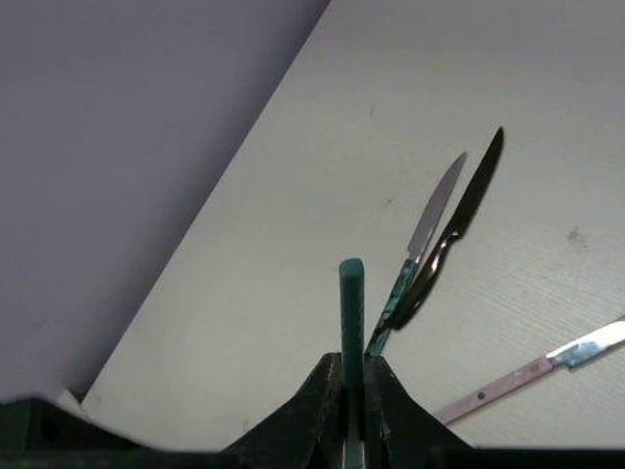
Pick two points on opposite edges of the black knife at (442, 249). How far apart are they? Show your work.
Physical size ≈ 19.9 cm
Opposite edges: (398, 328), (503, 142)
Apparent size = √((503 − 398)² + (328 − 142)²) = 214 px
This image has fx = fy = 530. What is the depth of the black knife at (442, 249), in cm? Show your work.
Depth = focal length × physical size / apparent size = 530 × 19.9 / 214 = 49.3 cm
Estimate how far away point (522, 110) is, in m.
0.495
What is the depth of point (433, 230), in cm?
49.7
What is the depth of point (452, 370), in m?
0.437
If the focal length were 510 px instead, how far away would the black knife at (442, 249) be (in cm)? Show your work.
Depth = focal length × physical size / apparent size = 510 × 19.9 / 214 = 47.4 cm
